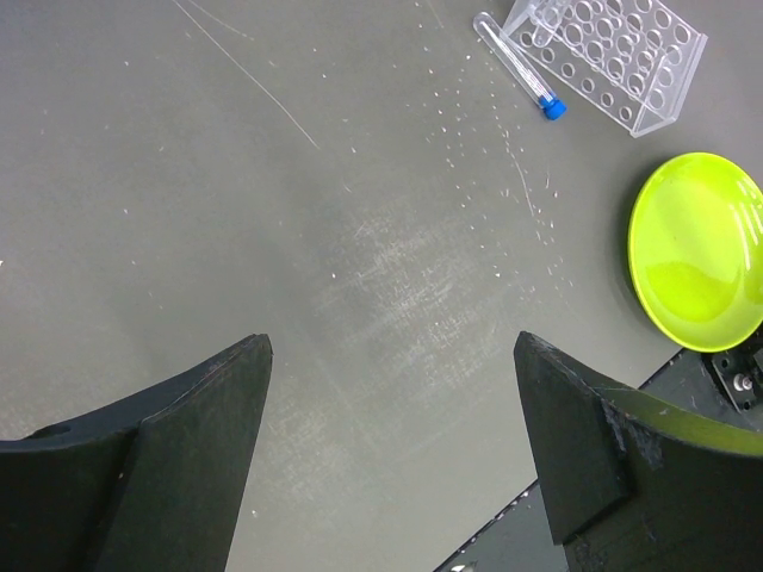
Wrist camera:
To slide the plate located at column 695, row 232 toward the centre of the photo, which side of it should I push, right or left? right
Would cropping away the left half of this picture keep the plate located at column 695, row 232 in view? yes
